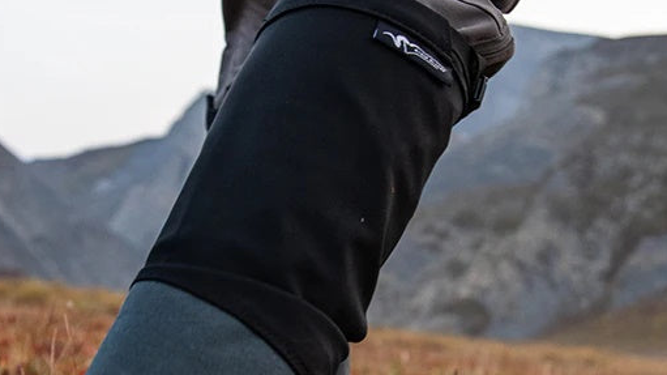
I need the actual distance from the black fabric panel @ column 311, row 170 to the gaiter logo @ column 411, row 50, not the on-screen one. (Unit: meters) Close to 0.123 m.
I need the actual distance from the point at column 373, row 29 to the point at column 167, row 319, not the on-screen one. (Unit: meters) Close to 0.262 m.
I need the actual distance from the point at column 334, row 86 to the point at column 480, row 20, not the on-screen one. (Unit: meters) Close to 0.146 m.
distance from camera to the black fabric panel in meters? It's about 0.943 m away.
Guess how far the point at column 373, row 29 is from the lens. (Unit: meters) Around 0.971 m.
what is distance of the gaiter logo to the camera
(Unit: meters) Its depth is about 0.975 m.
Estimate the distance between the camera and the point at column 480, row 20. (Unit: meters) 1.024 m.
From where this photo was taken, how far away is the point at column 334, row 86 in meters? The point at column 334, row 86 sits about 0.962 m away.
